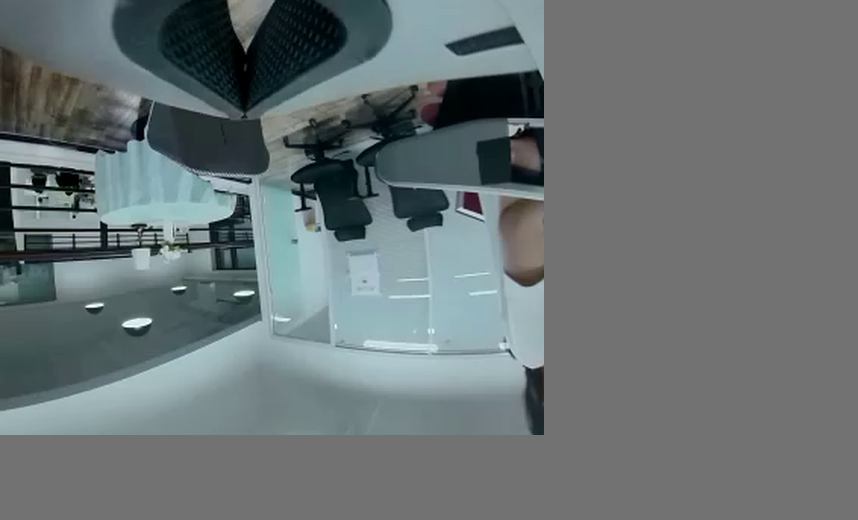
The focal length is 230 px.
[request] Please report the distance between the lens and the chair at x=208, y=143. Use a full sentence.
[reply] The estimated depth of the chair at x=208, y=143 from the camera is 0.67 metres.
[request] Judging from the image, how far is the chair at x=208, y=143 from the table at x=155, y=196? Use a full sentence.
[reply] Going straight from the chair at x=208, y=143 to the table at x=155, y=196 covers 0.67 metres.
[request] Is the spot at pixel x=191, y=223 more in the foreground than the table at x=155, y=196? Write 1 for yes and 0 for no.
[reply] 0
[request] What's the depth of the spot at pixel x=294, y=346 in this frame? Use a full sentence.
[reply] Along the camera's viewing axis, the spot at pixel x=294, y=346 is 2.82 metres out.
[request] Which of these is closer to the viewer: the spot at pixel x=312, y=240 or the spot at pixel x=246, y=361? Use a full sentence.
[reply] Comparing how far the spot at pixel x=312, y=240 and the spot at pixel x=246, y=361 are from the camera, the nearer is the spot at pixel x=246, y=361.
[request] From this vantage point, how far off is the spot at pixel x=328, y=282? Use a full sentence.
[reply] Measured from the camera, the spot at pixel x=328, y=282 is 2.65 metres away.
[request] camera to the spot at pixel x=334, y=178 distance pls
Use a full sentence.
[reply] The camera sees the spot at pixel x=334, y=178 at a depth of 2.26 metres.
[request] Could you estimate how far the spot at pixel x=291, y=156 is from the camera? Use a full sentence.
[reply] From the lens, the spot at pixel x=291, y=156 is about 2.73 metres away.
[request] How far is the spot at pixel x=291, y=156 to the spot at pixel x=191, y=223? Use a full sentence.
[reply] The Euclidean distance from the spot at pixel x=291, y=156 to the spot at pixel x=191, y=223 measures 1.46 metres.
